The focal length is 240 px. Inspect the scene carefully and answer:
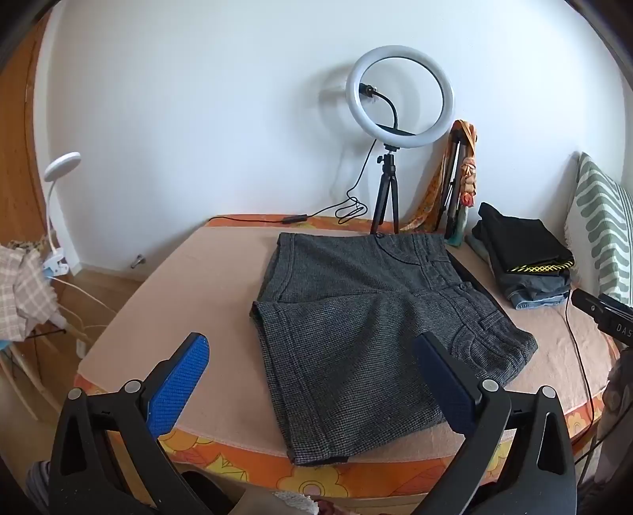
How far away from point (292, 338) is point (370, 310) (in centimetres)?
12.0

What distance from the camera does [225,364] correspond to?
28.5 cm

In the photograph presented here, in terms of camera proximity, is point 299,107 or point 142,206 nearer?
point 299,107

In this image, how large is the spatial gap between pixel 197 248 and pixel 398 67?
0.684m

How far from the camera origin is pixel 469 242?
56.3cm

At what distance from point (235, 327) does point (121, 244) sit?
0.971m

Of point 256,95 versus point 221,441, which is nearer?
point 221,441

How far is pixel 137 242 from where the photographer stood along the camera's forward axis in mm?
861

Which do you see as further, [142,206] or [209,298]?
[142,206]

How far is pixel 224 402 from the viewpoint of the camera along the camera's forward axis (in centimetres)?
23.8

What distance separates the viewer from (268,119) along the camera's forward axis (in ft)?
1.841

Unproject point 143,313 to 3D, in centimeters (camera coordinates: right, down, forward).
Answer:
(-30.0, 9.1, 35.2)

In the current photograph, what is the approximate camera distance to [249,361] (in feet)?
0.960

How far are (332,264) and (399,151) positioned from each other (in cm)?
36.8

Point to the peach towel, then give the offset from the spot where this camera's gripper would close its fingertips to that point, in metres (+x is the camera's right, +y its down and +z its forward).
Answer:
(190,285), offset (-0.233, 0.009, 0.293)

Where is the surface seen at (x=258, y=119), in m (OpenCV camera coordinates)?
(-0.144, -0.386, 0.564)

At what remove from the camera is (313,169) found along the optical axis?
2.058 ft

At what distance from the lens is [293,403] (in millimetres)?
234
